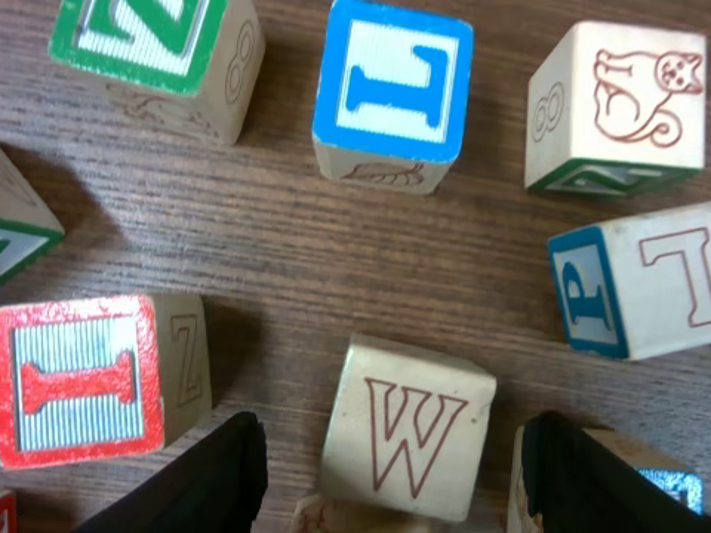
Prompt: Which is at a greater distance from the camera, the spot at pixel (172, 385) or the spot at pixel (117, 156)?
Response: spot at pixel (117, 156)

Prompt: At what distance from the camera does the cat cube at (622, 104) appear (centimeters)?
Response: 9.4

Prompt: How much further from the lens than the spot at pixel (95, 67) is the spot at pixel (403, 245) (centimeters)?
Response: 2.8

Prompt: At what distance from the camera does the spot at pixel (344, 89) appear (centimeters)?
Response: 9.5

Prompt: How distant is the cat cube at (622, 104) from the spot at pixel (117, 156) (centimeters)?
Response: 11.9

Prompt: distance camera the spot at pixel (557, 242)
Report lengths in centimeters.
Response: 11.5

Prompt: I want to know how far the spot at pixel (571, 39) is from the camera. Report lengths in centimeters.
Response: 9.7

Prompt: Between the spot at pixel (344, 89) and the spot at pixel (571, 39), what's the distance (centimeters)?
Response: 5.0

